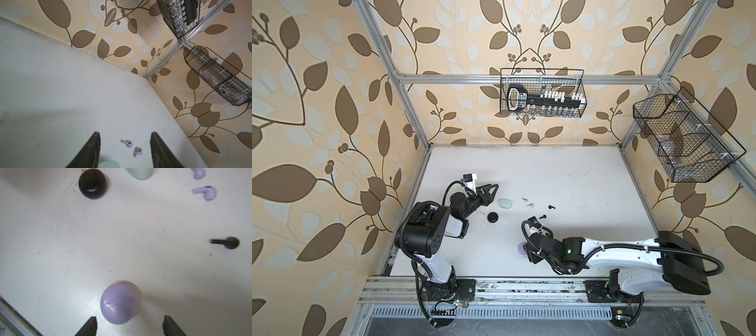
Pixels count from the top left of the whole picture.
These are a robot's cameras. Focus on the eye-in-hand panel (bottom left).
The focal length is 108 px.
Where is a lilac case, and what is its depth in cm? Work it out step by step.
Position in the image: (118, 304)
Endpoints: (103, 316), (133, 291)
Span in pixels = sqrt((133 - 103)^2 + (316 - 291)^2) = 39 px
Real span: about 4.9 cm
Distance = focal length * real span / span in pixels = 108 * 4.9 / 39 = 13.6 cm
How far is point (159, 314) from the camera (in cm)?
14.9
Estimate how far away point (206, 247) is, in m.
0.157
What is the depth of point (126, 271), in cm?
16.5
